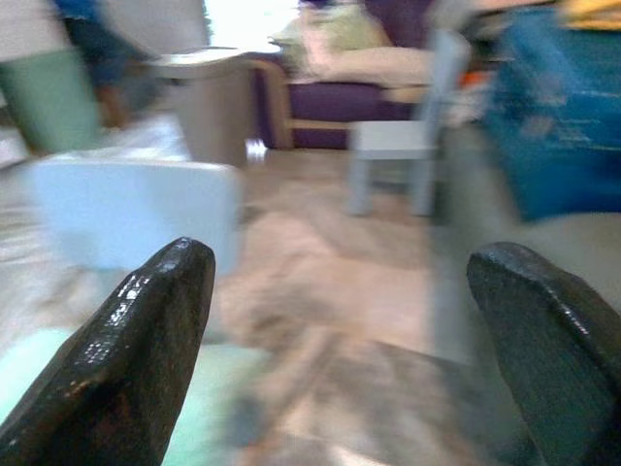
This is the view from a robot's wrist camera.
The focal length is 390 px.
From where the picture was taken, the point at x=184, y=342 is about 3.1in away.
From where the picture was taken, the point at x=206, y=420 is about 19.6in away.
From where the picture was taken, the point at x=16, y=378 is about 22.5in away.
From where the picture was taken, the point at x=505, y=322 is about 3.4in away.
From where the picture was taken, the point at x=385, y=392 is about 35.2in away.
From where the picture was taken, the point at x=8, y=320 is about 44.0in away.
